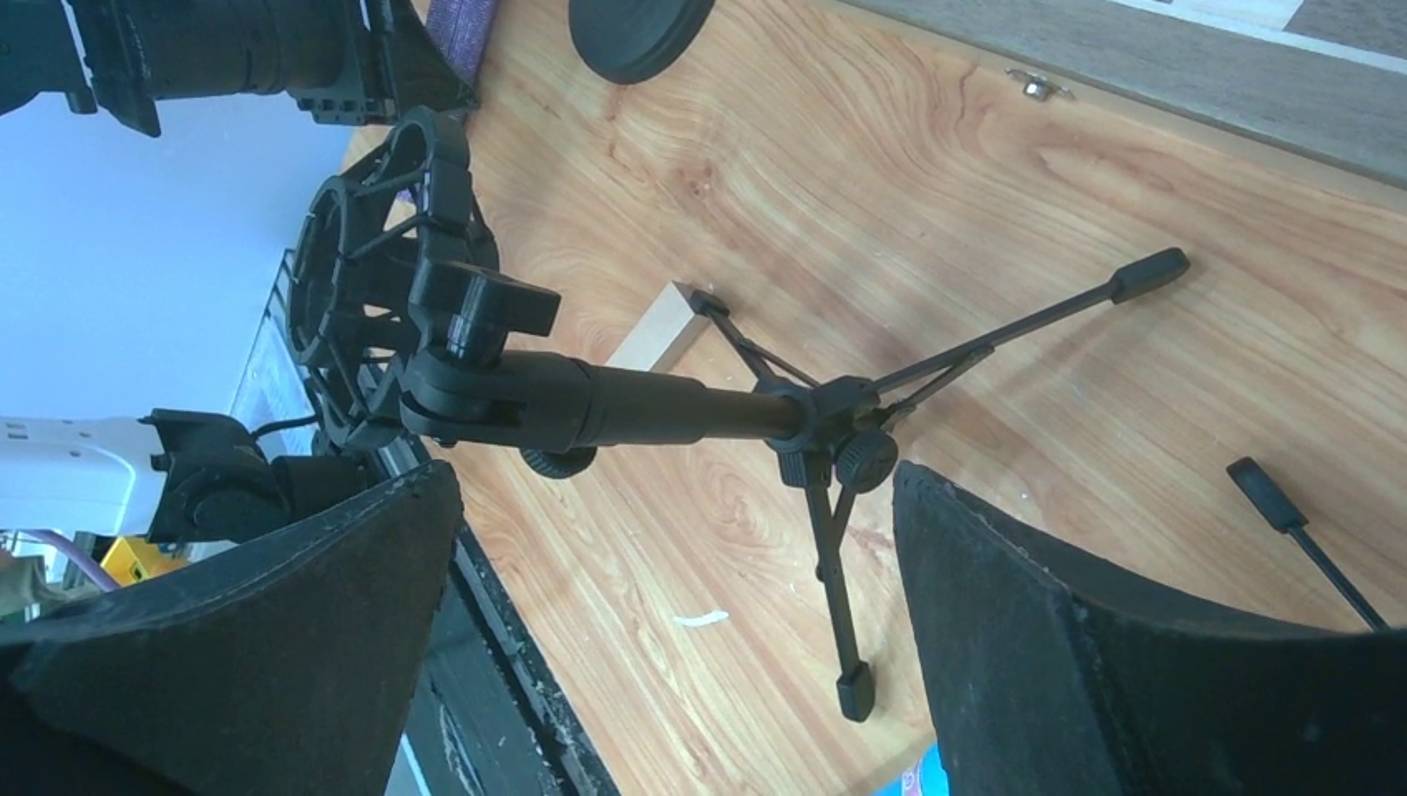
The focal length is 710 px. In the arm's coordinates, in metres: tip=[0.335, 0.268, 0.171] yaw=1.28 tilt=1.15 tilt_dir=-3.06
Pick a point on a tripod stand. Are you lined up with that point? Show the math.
Tripod stand: pixel (462, 390)
Going straight down, the gripper lands at: (870, 483)
Gap right in the image: about -0.019 m
Gap up in the image: about 0.016 m
Image right, in the arm's axes = (cos(yaw), sin(yaw)) = (cos(1.28), sin(1.28)) = (0.287, 0.958)
Image up, in the arm's axes = (-sin(yaw), cos(yaw)) = (-0.958, 0.287)
Move = gap right * image right + gap up * image up = -0.019 * (0.287, 0.958) + 0.016 * (-0.958, 0.287) = (-0.021, -0.014) m
Goal = tip + move = (0.335, 0.268) + (-0.021, -0.014) = (0.314, 0.254) m
Distance to move = sqrt((-0.021)^2 + (-0.014)^2) = 0.025 m
Lined up (within 0.02 m)? 0.025 >= 0.02, so no
